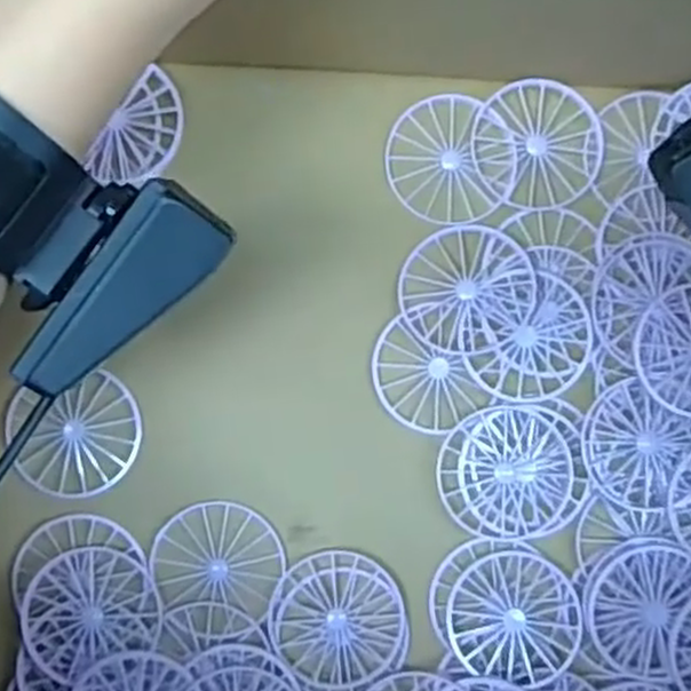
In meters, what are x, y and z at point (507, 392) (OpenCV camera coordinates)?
(0.062, 0.019, 0.350)

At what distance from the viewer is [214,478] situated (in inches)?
15.53

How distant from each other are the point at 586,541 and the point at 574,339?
0.255 ft

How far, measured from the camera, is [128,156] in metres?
0.346

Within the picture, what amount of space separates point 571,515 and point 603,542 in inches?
0.64

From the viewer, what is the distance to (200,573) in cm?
33.6

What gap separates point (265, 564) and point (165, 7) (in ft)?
0.656

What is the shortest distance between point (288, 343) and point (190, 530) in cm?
10.2

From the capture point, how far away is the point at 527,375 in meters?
0.350

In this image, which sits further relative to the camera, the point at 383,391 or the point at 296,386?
the point at 296,386

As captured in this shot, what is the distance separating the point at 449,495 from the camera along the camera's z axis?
1.133 ft

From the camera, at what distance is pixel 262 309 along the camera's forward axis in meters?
0.400

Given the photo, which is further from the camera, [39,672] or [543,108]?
[543,108]

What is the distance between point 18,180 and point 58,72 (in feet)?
0.093

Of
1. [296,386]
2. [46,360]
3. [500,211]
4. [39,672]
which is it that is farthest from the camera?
[296,386]

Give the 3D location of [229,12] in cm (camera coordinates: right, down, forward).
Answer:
(-4.6, -13.0, 35.9)

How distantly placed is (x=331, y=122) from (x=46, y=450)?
0.177m

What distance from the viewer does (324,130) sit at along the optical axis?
1.263 ft

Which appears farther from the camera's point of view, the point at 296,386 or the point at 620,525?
the point at 296,386

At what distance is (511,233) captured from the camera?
0.359 meters

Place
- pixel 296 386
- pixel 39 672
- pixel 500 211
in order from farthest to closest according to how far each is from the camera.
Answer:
pixel 296 386 → pixel 500 211 → pixel 39 672

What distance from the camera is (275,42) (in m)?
0.366

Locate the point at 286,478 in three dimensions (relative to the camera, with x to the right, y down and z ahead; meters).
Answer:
(-0.027, 0.060, 0.403)
